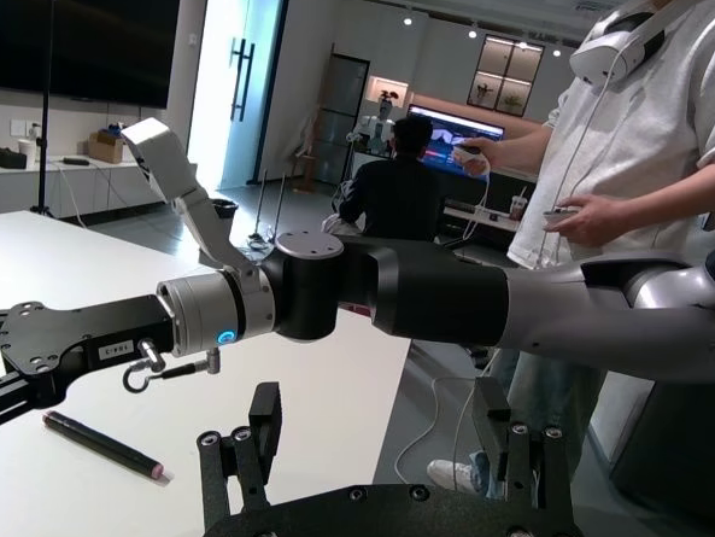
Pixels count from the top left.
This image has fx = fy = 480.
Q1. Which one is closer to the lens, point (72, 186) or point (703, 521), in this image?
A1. Point (703, 521)

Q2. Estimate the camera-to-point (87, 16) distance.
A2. 2.77 meters

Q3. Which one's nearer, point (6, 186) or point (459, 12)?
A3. Point (6, 186)

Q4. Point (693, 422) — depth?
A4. 1.51 meters

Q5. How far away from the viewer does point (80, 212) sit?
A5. 3.03 meters

